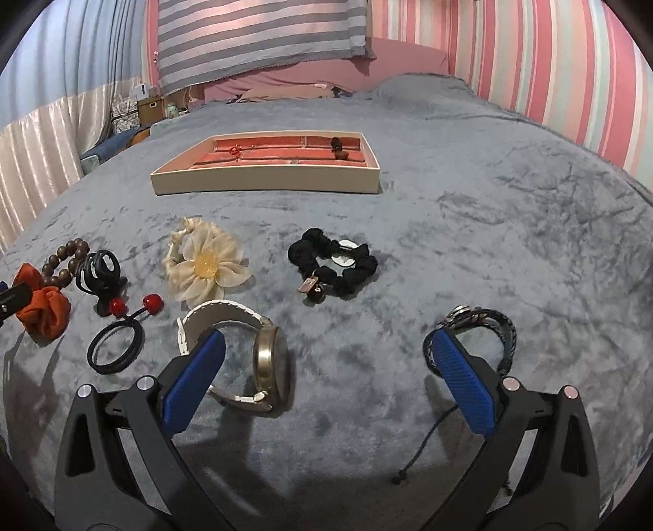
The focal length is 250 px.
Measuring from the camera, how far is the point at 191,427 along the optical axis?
4.02 inches

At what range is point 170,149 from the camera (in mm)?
557

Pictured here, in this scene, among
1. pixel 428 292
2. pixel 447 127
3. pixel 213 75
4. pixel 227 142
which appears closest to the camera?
pixel 428 292

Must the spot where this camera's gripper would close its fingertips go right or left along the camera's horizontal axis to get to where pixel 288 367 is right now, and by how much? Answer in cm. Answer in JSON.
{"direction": "left", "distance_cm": 2.3}

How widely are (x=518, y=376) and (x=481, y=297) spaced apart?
0.08 m

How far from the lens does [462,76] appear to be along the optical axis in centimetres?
134.6

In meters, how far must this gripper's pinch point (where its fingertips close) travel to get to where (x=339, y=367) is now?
0.03

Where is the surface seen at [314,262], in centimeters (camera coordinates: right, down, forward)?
(-0.9, 0.2, 19.3)

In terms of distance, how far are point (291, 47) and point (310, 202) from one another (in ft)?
6.21

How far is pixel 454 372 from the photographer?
85 mm

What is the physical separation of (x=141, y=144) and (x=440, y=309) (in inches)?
42.63

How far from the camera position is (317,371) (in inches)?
5.55

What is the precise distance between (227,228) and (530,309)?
302 millimetres

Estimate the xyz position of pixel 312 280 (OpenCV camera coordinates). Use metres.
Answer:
(-0.010, 0.015, 0.182)

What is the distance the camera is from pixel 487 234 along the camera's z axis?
25.6 cm

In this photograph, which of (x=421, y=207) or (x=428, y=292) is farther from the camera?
(x=421, y=207)

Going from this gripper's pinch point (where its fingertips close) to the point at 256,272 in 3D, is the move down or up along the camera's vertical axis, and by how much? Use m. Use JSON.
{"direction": "up", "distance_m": 0.026}

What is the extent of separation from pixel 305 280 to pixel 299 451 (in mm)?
126

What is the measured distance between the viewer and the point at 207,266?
0.18 m

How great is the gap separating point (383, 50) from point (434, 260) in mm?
2048

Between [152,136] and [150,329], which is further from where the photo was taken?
[152,136]

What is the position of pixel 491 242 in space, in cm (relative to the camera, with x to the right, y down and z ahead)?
(19.2, -2.0, 24.7)

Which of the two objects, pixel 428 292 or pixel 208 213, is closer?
pixel 428 292

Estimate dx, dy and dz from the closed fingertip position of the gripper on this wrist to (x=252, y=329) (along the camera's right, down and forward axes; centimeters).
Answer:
(-5.1, 1.0, 3.3)

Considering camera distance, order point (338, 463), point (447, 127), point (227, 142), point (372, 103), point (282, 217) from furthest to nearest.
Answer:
1. point (372, 103)
2. point (447, 127)
3. point (227, 142)
4. point (282, 217)
5. point (338, 463)

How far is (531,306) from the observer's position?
16.8 centimetres

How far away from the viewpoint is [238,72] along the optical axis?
1464mm
